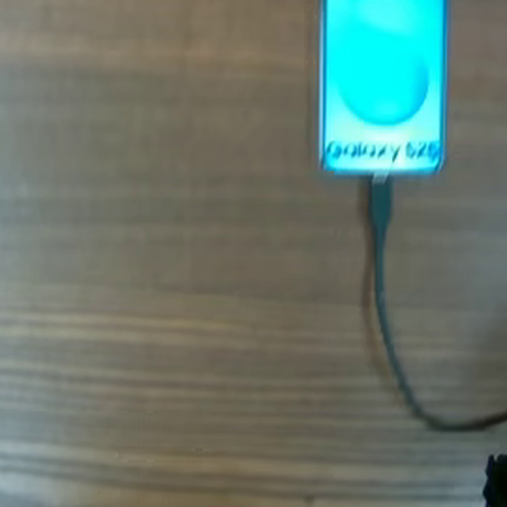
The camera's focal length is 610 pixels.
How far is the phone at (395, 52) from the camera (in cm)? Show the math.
Real size ≈ 7.0 cm
Edge pixels: (322, 51), (446, 54)
Size in the image = sqrt((446 - 322)^2 + (54 - 51)^2) = 124 px
Distance = focal length * real size / size in the image = 610 * 7.0 / 124 = 34.4 cm
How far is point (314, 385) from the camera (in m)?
0.356
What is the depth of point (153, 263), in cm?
33.9
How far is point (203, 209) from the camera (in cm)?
33.9
